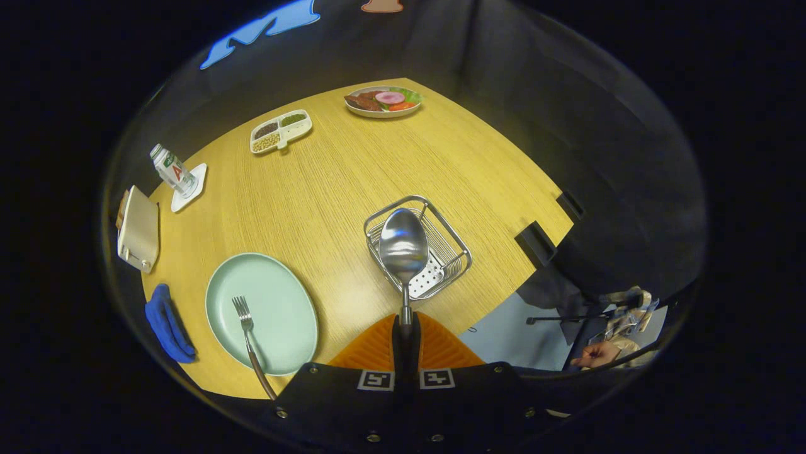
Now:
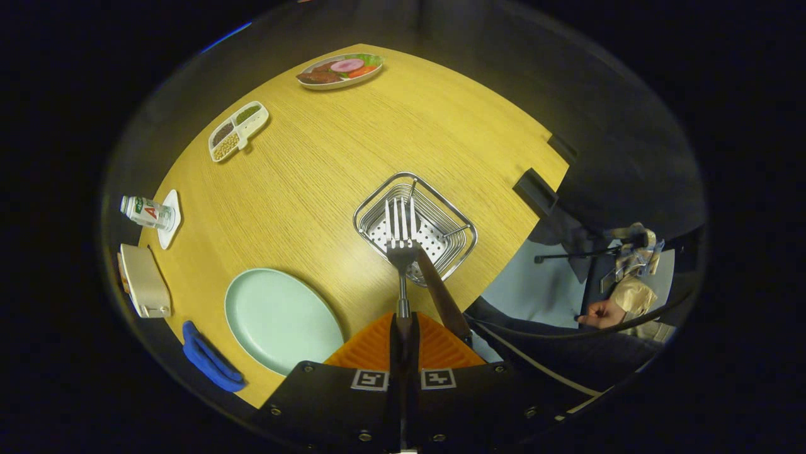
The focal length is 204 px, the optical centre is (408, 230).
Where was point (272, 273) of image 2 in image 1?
[271, 263]
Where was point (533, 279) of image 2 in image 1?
[522, 338]
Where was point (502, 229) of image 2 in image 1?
[497, 274]
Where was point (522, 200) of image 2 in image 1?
[521, 250]
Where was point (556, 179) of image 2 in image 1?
[558, 234]
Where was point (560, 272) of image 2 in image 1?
[550, 334]
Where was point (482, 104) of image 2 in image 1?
[502, 157]
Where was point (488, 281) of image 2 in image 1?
[475, 319]
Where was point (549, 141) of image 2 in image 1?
[558, 199]
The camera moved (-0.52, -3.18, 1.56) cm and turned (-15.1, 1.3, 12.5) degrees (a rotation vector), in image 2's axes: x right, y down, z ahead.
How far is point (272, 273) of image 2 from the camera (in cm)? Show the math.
Match in image 1: (271, 263)
Lens distortion: too large to triangulate
Depth ≈ 21.5 cm
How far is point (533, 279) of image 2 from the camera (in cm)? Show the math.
Match in image 1: (522, 338)
Lens distortion: too large to triangulate
Depth ≈ 121.0 cm
